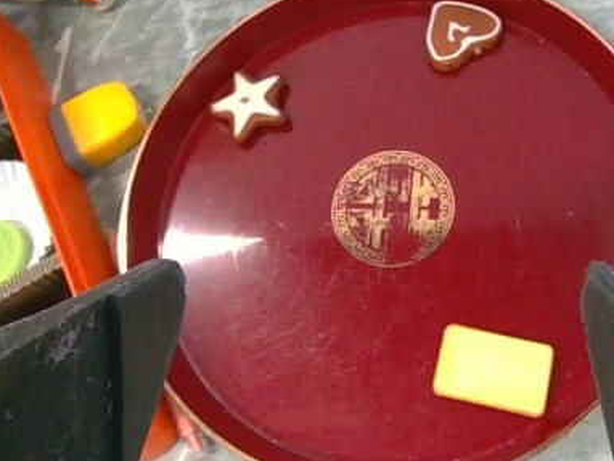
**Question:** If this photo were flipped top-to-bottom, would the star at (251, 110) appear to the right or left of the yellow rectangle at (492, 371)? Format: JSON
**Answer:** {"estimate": "left"}

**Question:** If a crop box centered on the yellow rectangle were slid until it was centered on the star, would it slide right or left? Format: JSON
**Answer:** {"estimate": "left"}

